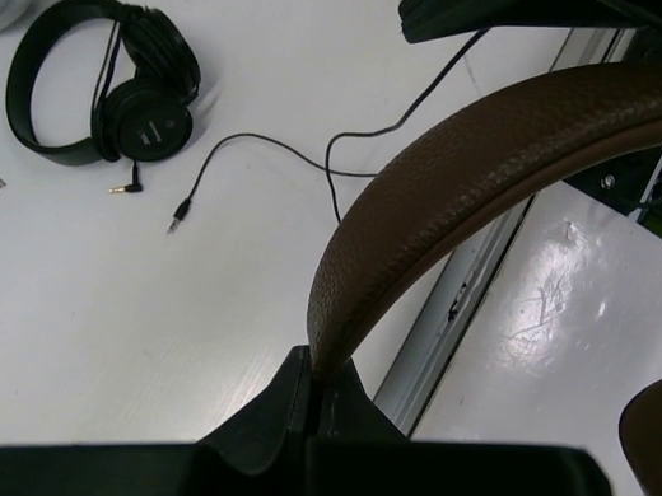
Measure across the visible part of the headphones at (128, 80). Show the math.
Physical size ≈ 17.2 cm
Edges: (8, 80), (200, 80)
Size in pixels = 200 - 8 = 192 px
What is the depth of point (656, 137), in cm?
9.0
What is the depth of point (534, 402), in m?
0.419
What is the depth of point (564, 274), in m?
0.437
